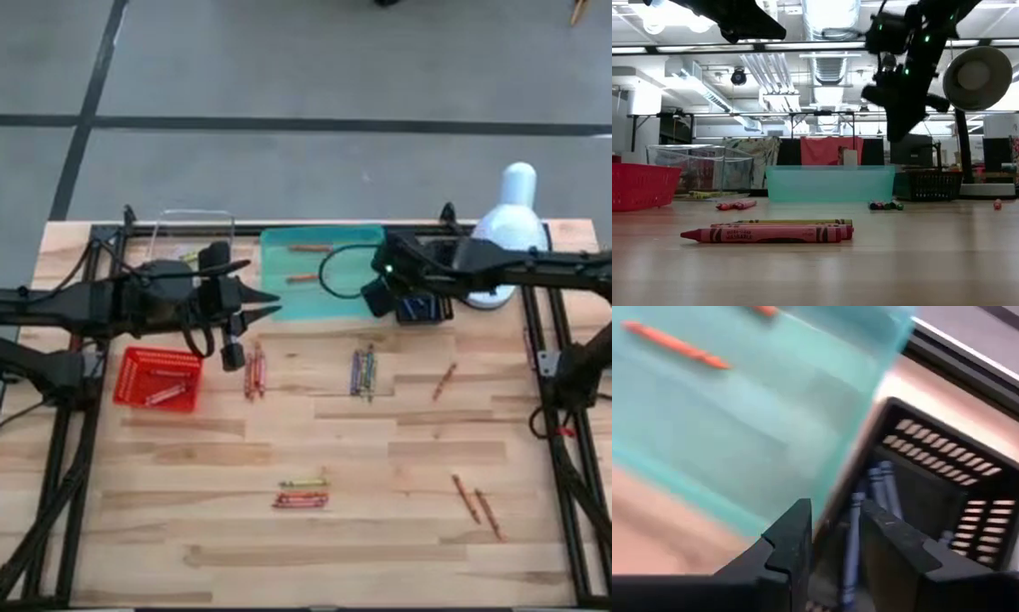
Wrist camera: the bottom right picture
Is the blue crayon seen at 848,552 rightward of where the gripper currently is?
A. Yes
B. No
A
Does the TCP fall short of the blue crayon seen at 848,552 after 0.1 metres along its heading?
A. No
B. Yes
A
